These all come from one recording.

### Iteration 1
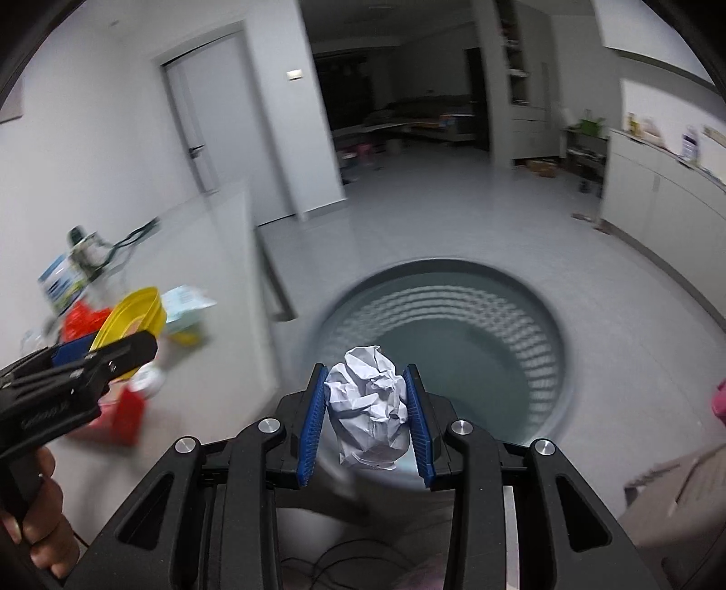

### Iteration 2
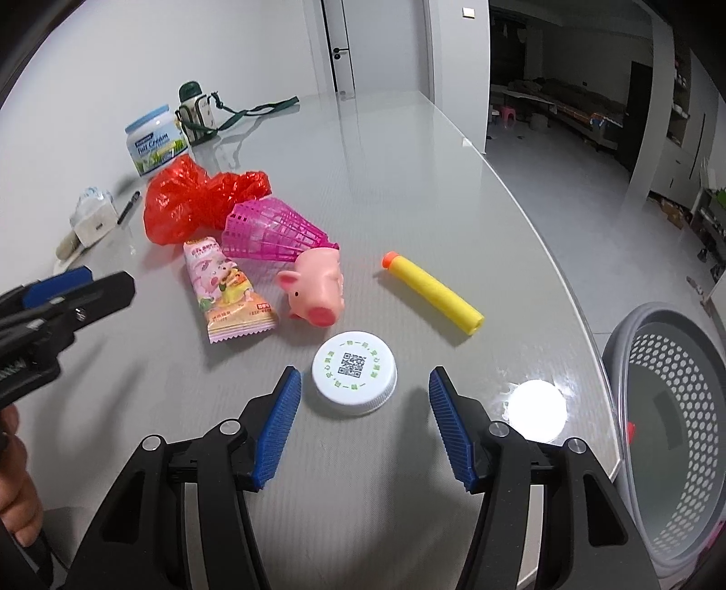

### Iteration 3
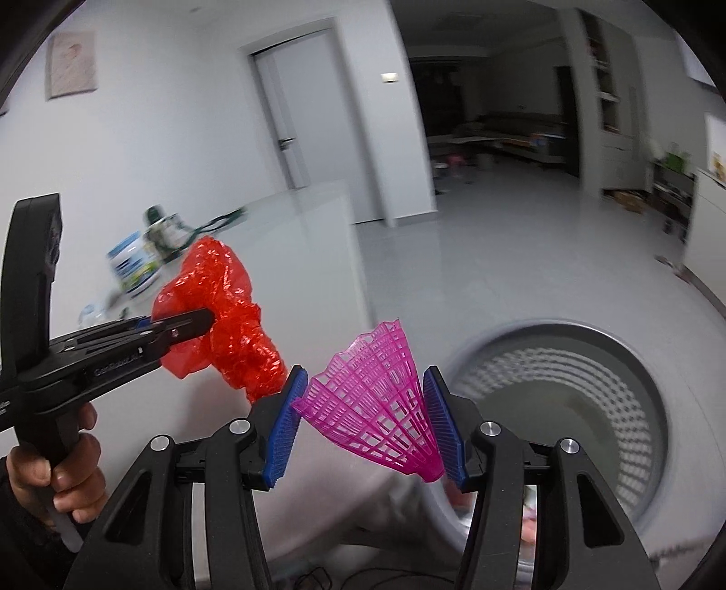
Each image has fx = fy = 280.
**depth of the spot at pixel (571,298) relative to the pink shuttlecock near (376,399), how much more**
1.11 metres

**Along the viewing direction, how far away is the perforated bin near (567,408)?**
0.28 metres

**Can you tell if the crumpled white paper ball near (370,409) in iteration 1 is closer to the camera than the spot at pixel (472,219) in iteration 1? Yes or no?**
yes

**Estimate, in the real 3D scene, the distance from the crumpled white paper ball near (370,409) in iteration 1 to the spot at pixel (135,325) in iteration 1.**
0.18 metres

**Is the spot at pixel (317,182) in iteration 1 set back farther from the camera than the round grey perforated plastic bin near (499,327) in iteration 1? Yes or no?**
yes

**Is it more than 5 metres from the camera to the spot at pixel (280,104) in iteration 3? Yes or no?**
no

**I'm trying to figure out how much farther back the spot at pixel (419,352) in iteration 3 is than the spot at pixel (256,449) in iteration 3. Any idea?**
1.16 metres

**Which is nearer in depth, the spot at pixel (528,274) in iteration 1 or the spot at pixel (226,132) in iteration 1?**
the spot at pixel (528,274) in iteration 1

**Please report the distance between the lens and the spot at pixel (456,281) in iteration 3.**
1.56 metres

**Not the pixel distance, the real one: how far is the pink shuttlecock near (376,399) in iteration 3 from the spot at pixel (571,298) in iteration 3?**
1.59 metres

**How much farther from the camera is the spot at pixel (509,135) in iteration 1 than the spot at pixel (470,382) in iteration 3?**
2.17 metres

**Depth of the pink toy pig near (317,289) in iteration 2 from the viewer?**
0.13 metres

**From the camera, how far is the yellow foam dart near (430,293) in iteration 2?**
0.15 metres

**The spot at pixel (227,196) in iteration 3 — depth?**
1.58 metres

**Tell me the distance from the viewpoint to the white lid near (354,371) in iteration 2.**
0.12 metres

